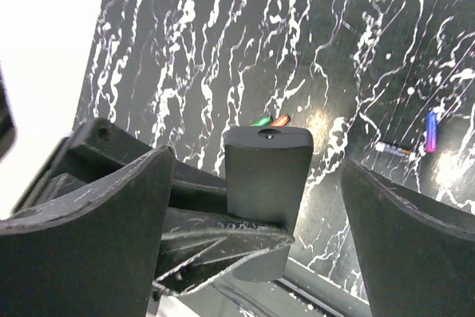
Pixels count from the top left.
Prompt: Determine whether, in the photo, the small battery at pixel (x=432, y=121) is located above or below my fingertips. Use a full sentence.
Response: The small battery at pixel (x=432, y=121) appears above the fingertips in the photo.

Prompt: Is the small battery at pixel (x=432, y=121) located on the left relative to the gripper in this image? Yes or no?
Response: No

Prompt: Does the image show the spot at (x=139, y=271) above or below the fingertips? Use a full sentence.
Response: The spot at (x=139, y=271) appears below the fingertips in the image.

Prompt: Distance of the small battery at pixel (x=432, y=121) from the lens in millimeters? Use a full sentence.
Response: Looking through the camera, the small battery at pixel (x=432, y=121) is about 339 millimetres away.

